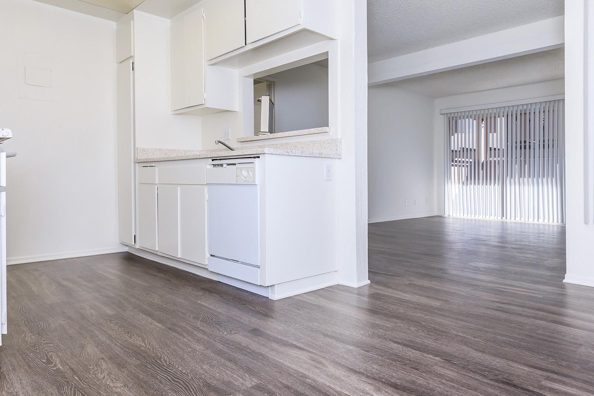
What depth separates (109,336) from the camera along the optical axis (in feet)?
6.86

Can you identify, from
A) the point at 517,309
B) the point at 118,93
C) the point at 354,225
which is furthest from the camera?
the point at 118,93

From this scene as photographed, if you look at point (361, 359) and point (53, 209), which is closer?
point (361, 359)

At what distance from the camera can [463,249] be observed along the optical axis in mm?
4208

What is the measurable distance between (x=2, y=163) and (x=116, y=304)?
3.53 ft

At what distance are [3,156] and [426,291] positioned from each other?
2.27 m

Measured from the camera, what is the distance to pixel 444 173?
27.3ft

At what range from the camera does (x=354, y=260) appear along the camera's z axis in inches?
112

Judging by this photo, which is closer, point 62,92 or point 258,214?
point 258,214

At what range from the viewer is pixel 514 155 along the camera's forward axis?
722cm

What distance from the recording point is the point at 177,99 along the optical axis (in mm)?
4148

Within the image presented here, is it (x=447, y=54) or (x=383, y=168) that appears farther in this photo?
(x=383, y=168)

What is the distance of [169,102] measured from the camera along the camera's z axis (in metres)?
4.26

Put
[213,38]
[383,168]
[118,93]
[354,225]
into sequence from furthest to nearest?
[383,168] → [118,93] → [213,38] → [354,225]

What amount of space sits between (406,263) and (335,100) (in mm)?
1561

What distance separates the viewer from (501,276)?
2.98 meters

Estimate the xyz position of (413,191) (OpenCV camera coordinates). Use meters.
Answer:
(2.23, -0.13, 7.87)

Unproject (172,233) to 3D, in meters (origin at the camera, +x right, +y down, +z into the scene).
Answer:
(-0.95, 0.27, 3.49)

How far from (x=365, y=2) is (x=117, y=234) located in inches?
127

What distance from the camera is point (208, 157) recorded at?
3.02 m

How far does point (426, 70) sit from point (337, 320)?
414 cm

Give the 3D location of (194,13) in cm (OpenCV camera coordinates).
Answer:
(-89, -164, 388)

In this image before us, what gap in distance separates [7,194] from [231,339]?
9.70 feet
